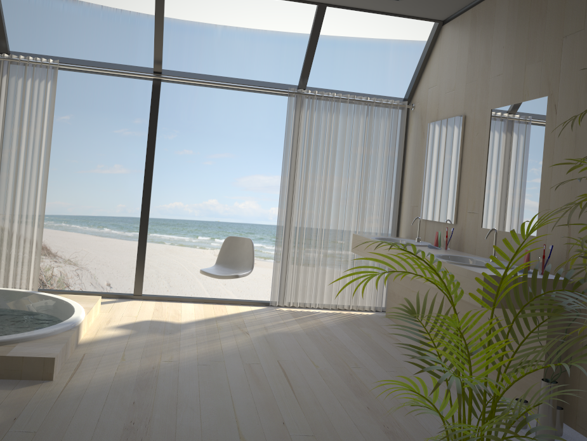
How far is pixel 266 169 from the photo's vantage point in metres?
15.6

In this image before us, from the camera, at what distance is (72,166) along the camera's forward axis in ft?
47.1

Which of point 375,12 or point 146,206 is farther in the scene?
point 146,206

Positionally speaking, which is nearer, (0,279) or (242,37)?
(0,279)

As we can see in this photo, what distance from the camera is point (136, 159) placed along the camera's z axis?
49.1 feet

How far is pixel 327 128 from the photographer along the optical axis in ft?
17.6

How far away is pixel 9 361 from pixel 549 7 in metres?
3.76

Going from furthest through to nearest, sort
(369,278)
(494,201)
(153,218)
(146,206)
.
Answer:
(153,218)
(146,206)
(494,201)
(369,278)

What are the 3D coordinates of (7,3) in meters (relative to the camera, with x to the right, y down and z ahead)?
(-6.87, -5.21, 13.10)

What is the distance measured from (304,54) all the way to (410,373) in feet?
42.4

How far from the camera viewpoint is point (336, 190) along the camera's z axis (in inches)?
214

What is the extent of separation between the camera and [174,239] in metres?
15.4

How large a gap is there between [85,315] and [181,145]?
11.7 metres

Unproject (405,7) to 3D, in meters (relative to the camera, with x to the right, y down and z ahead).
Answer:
(0.95, -1.80, 4.67)

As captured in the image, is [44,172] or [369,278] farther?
[44,172]

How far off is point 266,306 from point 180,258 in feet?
34.1

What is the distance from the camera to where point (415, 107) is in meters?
5.44

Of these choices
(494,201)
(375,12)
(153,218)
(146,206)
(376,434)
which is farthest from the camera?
(153,218)

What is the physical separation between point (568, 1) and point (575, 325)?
73.7 inches

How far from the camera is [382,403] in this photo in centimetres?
320

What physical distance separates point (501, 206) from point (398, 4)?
1.93 metres

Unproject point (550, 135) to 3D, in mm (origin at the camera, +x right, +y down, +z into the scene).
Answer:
(1550, -516, 3391)

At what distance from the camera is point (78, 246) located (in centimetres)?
1460
